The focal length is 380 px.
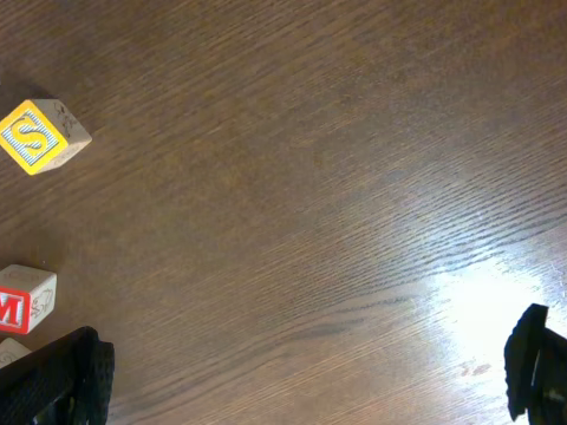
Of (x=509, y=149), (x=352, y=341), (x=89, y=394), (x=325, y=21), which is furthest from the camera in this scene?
(x=352, y=341)

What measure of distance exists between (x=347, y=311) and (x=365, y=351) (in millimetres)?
38

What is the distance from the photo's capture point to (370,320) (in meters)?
0.282

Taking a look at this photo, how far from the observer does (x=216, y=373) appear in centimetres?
29.1

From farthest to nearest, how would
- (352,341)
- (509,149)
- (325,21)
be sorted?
(352,341)
(509,149)
(325,21)

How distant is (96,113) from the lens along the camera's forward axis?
23.6cm

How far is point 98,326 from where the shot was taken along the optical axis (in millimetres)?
277

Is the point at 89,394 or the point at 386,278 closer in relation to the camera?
the point at 89,394

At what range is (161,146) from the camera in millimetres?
243

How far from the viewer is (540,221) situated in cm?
26.5

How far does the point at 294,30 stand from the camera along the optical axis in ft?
0.742

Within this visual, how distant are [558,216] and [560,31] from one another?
122 millimetres

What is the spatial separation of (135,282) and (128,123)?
108 mm

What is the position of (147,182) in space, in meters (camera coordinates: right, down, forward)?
(-0.088, -0.019, 0.249)

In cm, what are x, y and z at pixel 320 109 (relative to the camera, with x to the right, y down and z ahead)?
(2.3, -6.5, 23.9)

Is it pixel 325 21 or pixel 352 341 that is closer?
pixel 325 21

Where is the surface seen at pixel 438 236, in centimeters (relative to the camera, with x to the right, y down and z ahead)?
(10.9, 1.7, 26.5)

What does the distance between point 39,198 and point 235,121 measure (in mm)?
138

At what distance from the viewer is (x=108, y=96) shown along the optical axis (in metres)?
0.234

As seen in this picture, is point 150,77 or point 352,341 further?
point 352,341

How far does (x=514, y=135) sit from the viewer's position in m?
0.247

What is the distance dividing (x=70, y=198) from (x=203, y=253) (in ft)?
0.304

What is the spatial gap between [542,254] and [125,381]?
32.3 cm
